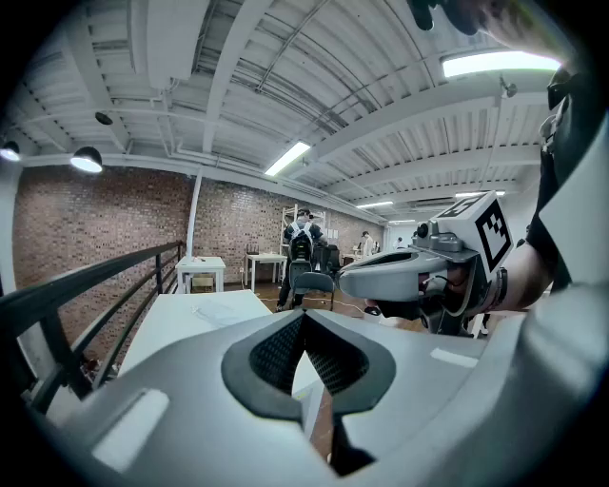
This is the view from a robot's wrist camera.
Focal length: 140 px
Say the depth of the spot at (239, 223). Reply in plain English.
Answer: The depth is 3.02 m.
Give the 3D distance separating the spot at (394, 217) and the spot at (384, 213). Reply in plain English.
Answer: Around 0.55 m, point to point.
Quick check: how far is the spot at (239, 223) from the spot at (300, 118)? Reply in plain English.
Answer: I'd say 2.35 m.
